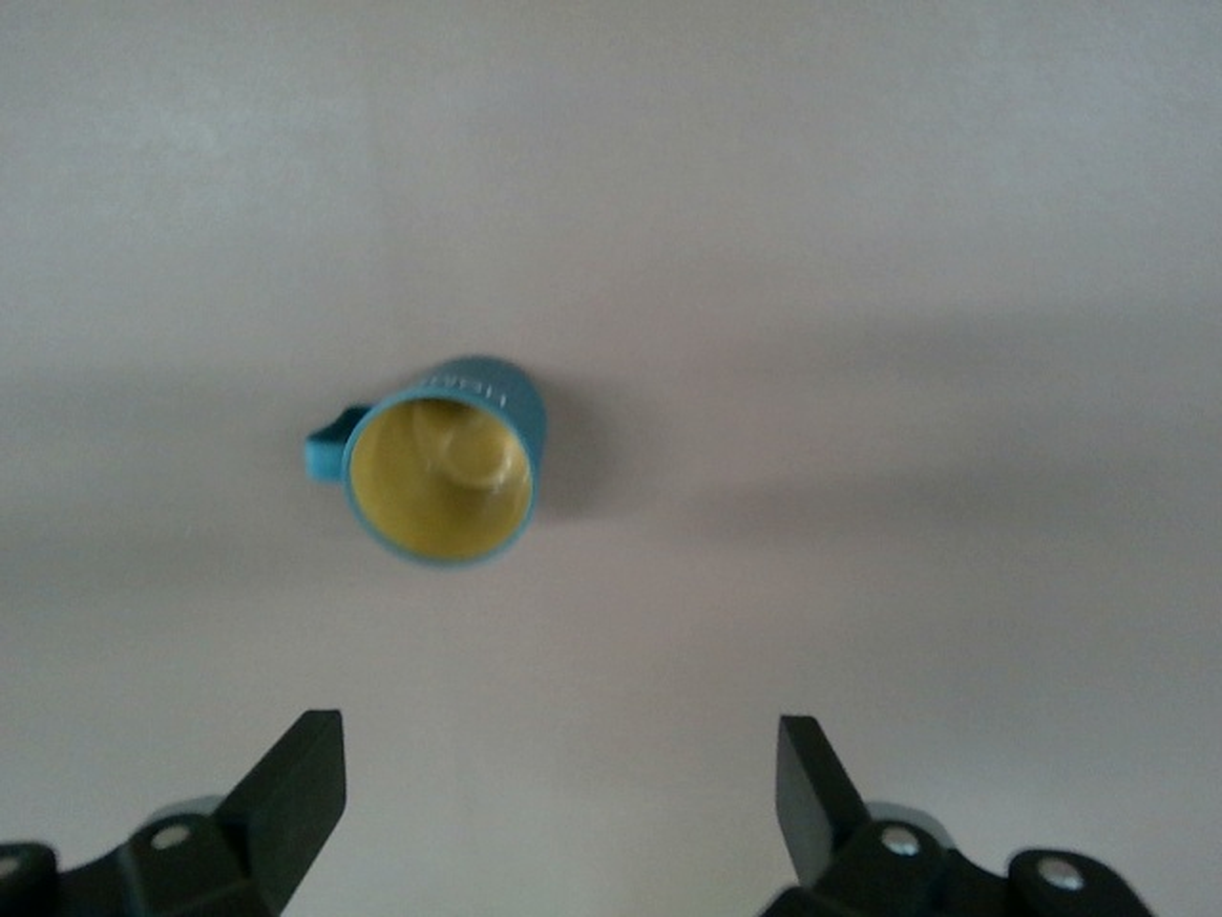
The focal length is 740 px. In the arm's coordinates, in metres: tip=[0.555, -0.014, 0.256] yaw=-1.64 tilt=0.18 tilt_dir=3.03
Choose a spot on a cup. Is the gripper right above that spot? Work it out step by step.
Cup: at (434, 463)
Going straight down, the gripper lands at: (594, 433)
Gap right in the picture ≈ -0.088 m
Gap up in the picture ≈ -0.014 m
Picture right, in the arm's axes = (cos(yaw), sin(yaw)) = (cos(-1.64), sin(-1.64)) = (-0.069, -0.998)
Picture up, in the arm's axes = (-sin(yaw), cos(yaw)) = (0.998, -0.069)
Move = gap right × picture right + gap up × picture up = -0.088 × (-0.069, -0.998) + (-0.014) × (0.998, -0.069) = (-0.008, 0.089) m
New position = tip + move = (0.555, -0.014) + (-0.008, 0.089) = (0.547, 0.075) m
Length of the move = √((-0.008)² + 0.089²) = 0.089 m
Lined up (within 0.02 m)? 0.089 ≥ 0.02, so no
